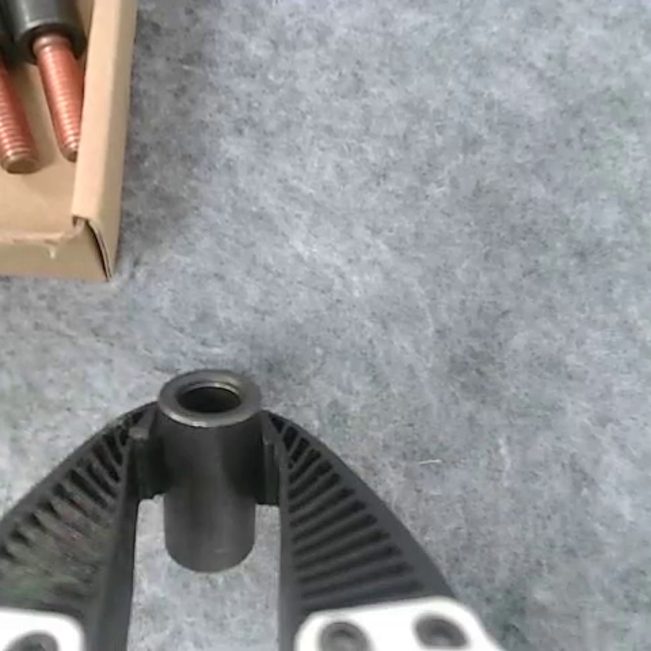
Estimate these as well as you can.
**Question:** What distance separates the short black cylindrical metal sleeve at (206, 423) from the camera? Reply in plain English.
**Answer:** I'd say 0.111 m.

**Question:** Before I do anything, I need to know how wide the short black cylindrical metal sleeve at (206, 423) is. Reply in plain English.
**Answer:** I'd say 0.018 m.

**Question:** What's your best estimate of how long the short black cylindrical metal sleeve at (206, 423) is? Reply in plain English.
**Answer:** Around 0.041 m long.

